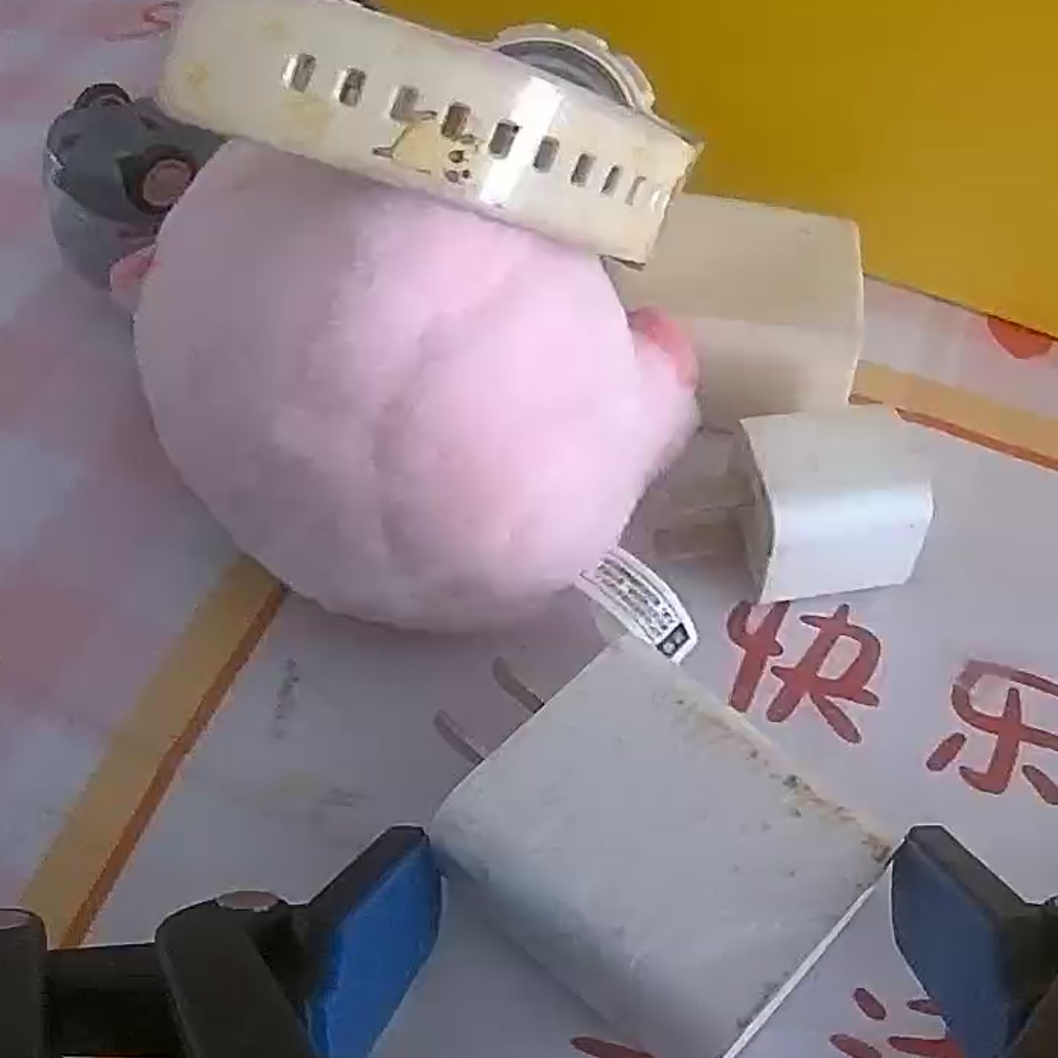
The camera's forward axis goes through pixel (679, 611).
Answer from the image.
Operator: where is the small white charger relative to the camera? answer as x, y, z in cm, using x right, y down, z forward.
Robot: (2.9, -1.1, 18.2)
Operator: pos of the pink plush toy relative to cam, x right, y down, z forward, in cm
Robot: (-3.3, -2.0, 14.0)
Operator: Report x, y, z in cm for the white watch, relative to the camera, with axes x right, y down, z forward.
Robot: (-2.9, -5.8, 13.1)
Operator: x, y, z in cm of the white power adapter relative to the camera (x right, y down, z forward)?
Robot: (0.1, 3.3, 13.2)
